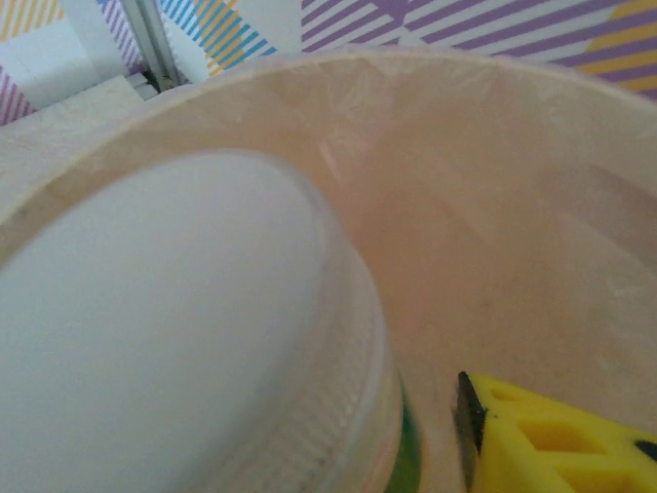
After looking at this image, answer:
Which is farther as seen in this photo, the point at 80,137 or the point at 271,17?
the point at 80,137

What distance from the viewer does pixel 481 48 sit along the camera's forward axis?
18.7cm

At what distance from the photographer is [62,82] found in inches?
19.83

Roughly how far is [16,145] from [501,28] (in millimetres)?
529

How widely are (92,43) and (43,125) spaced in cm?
11.9

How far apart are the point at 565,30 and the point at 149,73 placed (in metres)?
0.55

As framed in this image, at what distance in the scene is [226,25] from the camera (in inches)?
14.87

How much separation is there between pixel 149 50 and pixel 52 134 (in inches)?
6.42

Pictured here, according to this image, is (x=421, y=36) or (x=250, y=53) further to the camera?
(x=250, y=53)

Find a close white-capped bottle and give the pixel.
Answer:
(175, 329)

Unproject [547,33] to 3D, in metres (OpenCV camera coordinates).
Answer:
(0.090, -0.086, 0.161)

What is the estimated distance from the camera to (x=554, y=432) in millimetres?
65

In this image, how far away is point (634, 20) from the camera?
5.41 inches

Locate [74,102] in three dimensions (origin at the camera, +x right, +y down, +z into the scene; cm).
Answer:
(-31.5, -18.4, 50.5)

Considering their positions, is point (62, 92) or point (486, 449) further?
point (62, 92)

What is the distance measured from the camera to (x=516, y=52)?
17.5 cm

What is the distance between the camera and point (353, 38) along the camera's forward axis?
0.825 feet

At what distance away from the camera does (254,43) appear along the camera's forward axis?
356mm
